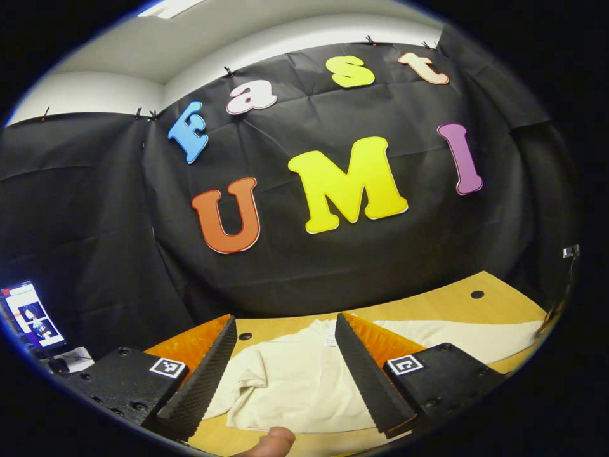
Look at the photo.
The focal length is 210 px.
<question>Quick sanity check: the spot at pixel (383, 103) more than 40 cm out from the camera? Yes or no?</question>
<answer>yes</answer>
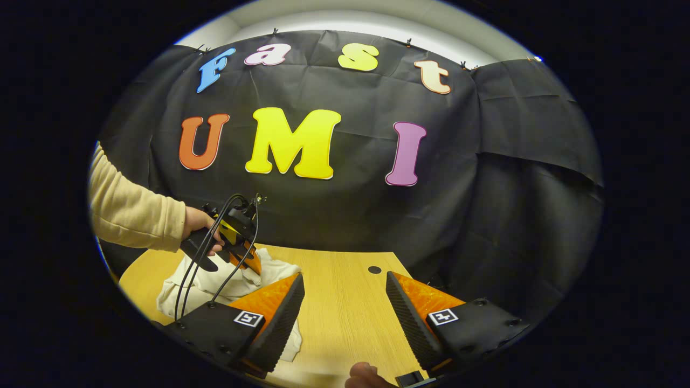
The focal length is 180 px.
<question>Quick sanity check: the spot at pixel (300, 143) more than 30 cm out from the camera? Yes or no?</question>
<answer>yes</answer>
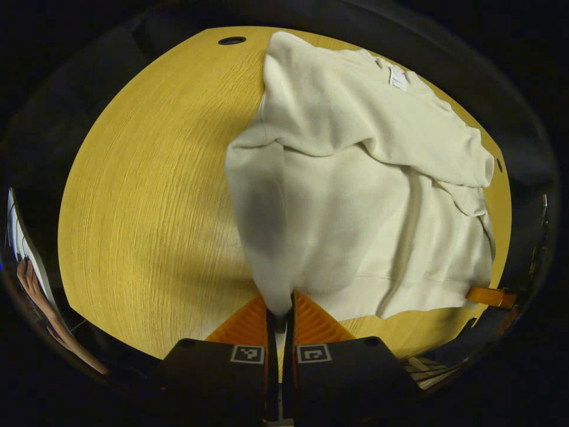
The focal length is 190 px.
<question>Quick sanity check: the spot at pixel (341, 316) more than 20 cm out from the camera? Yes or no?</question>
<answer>no</answer>
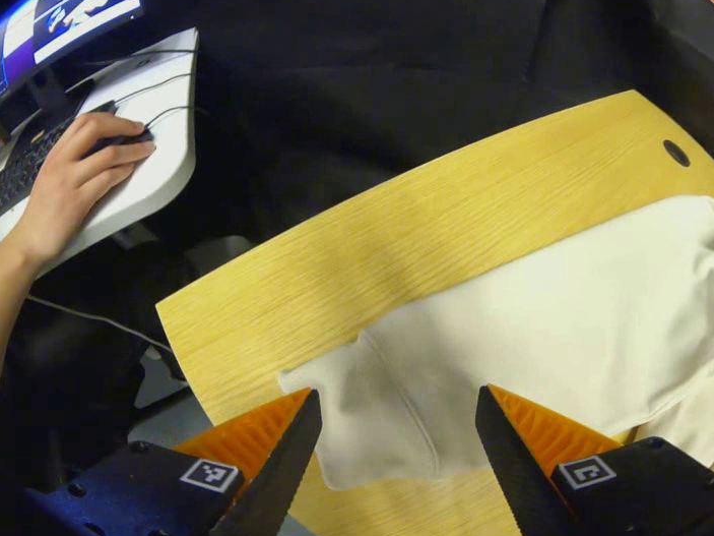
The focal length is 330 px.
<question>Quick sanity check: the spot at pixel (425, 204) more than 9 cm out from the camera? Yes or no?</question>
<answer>yes</answer>
